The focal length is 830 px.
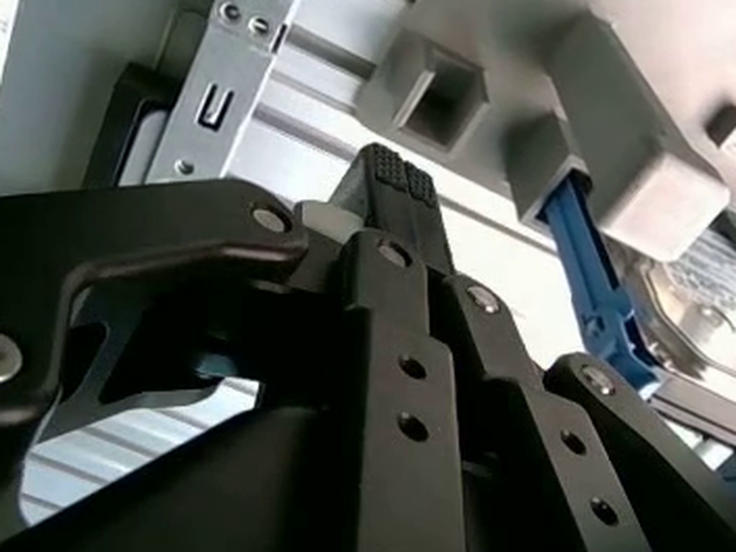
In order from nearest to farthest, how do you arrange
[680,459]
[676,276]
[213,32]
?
[680,459] → [213,32] → [676,276]

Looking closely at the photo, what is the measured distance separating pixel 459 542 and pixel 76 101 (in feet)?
0.56

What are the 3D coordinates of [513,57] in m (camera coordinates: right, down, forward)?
(0.062, -0.094, 0.353)

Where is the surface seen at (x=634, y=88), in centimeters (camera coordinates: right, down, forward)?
(8.8, -6.2, 27.3)

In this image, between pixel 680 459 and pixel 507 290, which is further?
pixel 507 290

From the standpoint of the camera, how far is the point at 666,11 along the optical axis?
340 millimetres

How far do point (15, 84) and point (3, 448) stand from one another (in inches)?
6.25

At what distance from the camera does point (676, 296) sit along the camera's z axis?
11.40 inches

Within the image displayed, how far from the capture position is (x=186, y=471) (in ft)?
0.25

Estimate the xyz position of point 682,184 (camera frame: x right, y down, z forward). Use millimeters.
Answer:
(87, -25, 230)

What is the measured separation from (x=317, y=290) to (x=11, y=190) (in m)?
0.14

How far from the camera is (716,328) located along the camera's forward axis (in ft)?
0.94

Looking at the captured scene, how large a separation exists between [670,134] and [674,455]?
0.15 m

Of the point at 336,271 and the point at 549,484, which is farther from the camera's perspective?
the point at 336,271

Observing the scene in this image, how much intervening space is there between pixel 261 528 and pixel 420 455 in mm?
17

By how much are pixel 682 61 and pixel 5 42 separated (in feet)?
0.90

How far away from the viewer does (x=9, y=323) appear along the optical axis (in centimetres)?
7.5

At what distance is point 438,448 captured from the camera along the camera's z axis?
0.275 ft

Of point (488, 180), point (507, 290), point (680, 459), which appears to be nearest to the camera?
point (680, 459)

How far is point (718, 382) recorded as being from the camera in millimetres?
261

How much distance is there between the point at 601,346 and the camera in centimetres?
26.8

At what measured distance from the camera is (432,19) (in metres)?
0.34

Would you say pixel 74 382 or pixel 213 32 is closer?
pixel 74 382
